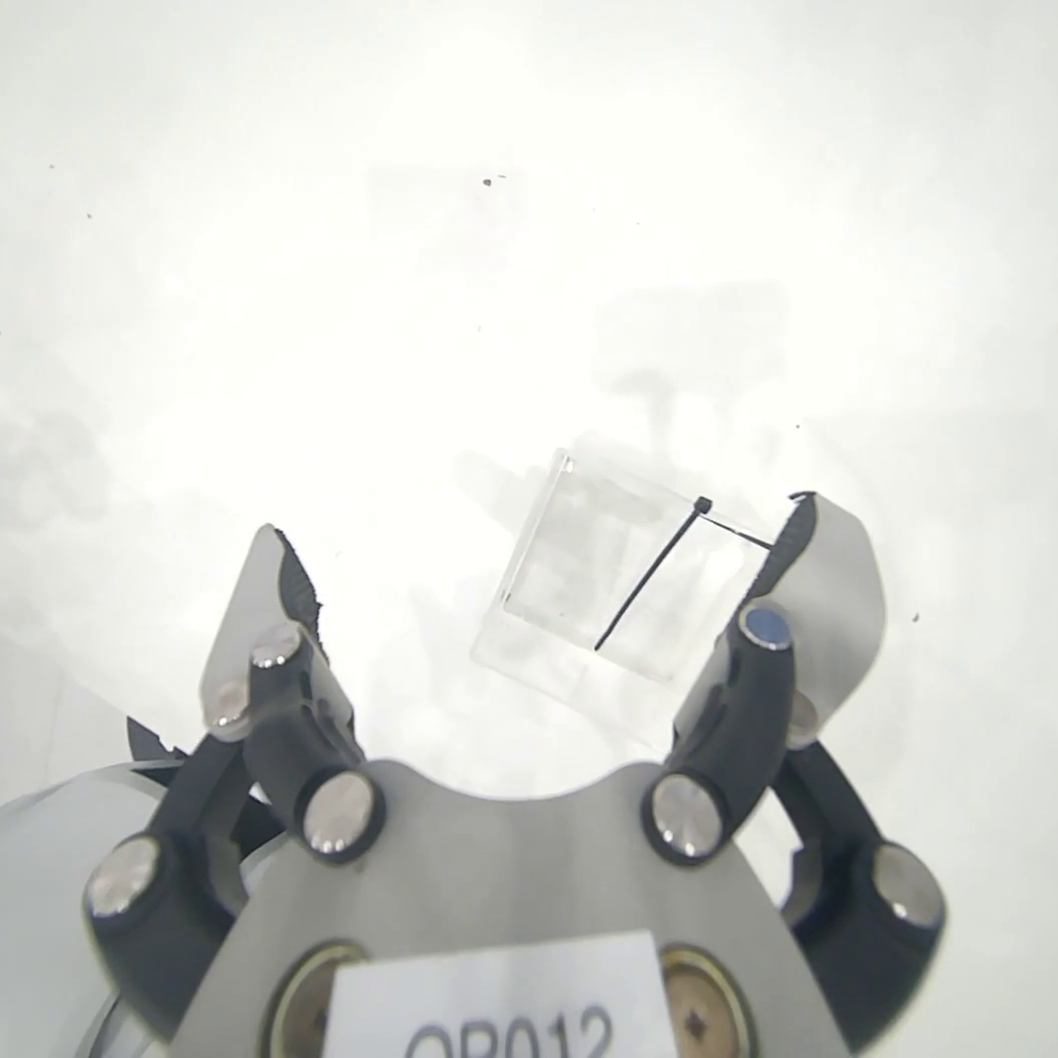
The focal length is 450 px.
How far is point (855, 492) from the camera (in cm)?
17.8
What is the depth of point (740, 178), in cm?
16.2
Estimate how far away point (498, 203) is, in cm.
17.9
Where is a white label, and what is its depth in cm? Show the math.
Location: (589, 997)
Edge pixels: (333, 994), (663, 994)
Size in pixels = 663 - 333 = 330 px
Actual size ≈ 3.3 cm
Distance from the camera = focal length * actual size / size in pixels = 450 * 3.3 / 330 = 4.5 cm
